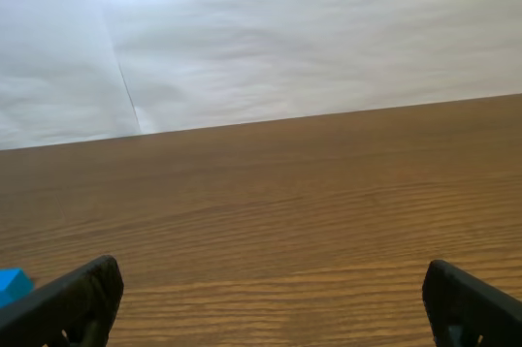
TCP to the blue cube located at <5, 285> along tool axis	14 cm
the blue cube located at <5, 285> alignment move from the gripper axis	left: 25 cm, down: 16 cm
